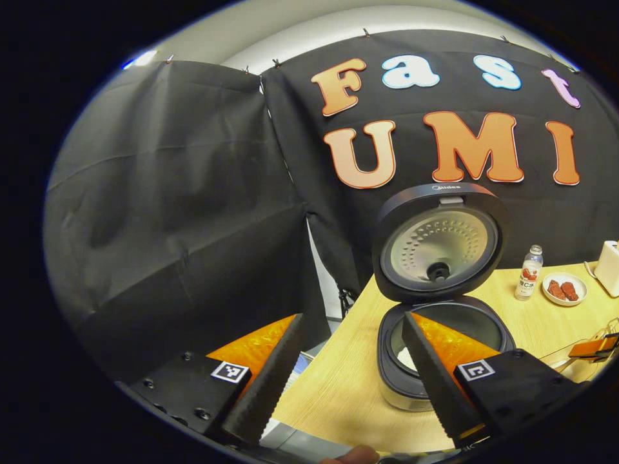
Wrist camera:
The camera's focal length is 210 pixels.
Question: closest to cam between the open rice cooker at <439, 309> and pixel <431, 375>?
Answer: Pixel <431, 375> is closer to the camera.

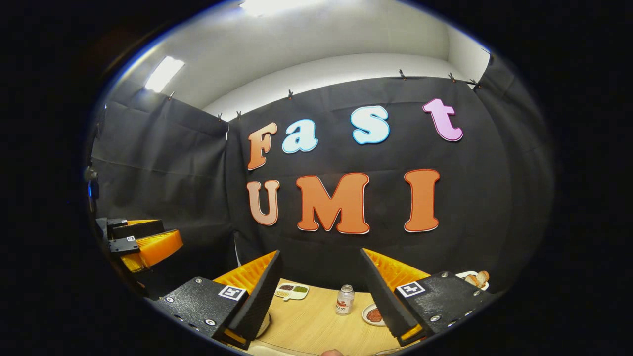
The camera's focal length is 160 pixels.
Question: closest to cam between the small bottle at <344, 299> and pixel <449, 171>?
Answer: The small bottle at <344, 299> is closer to the camera.

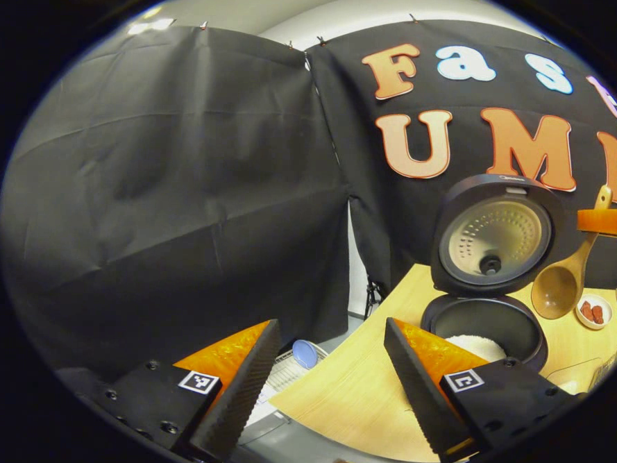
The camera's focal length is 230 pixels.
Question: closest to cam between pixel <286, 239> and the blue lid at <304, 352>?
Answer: Pixel <286, 239> is closer to the camera.

